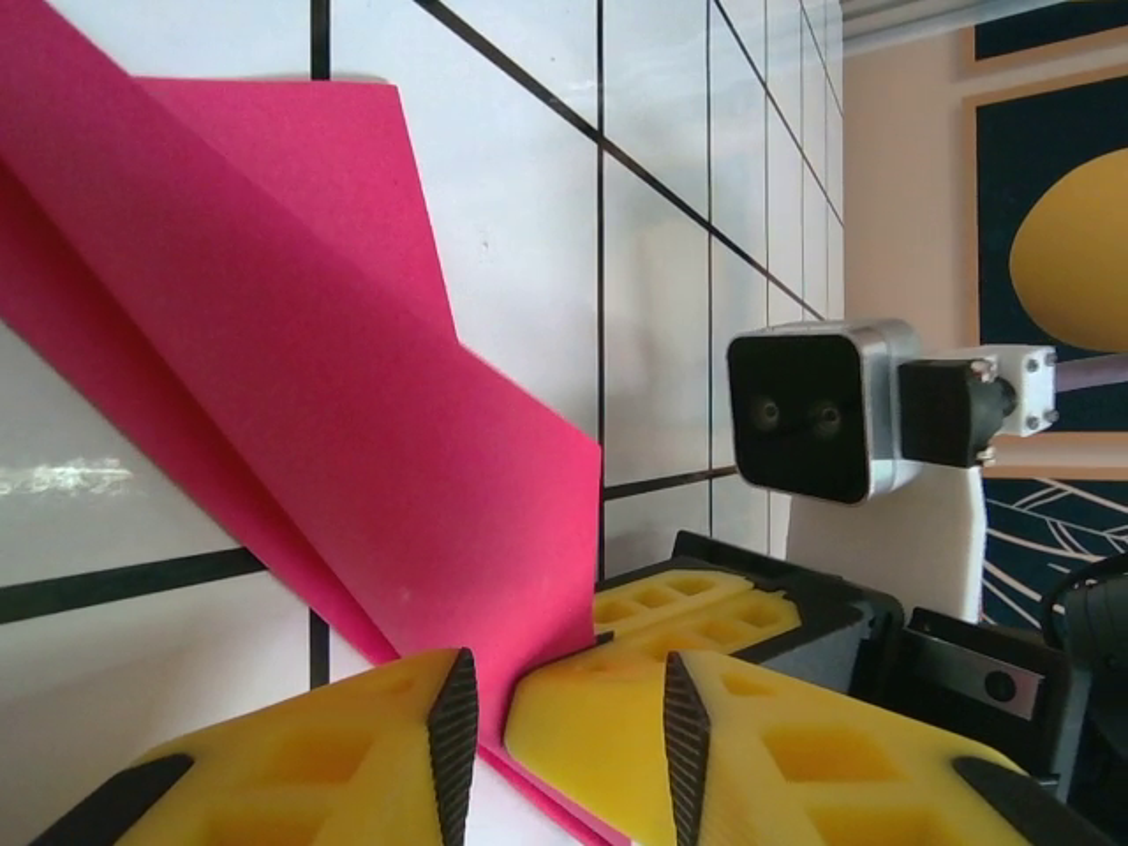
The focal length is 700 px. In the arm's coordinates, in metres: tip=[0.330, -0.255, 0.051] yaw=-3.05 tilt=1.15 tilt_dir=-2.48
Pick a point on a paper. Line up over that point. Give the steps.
Paper: pixel (353, 406)
Spot straight below the gripper: (361, 646)
Gap right in the image ~ -0.009 m
Gap up in the image ~ 0.038 m
Image right, in the arm's axes = (cos(yaw), sin(yaw)) = (cos(-3.05), sin(-3.05)) = (-0.996, -0.091)
Image up, in the arm's axes = (-sin(yaw), cos(yaw)) = (0.091, -0.996)
Move = gap right * image right + gap up * image up = -0.009 * (-0.996, -0.091) + 0.038 * (0.091, -0.996) = (0.012, -0.037) m
Goal = tip + move = (0.330, -0.255) + (0.012, -0.037) = (0.342, -0.292) m
Distance to move = sqrt(0.012**2 + (-0.037)**2) = 0.039 m
Lined up to begin with (within 0.02 m)? 0.039 >= 0.02, so no
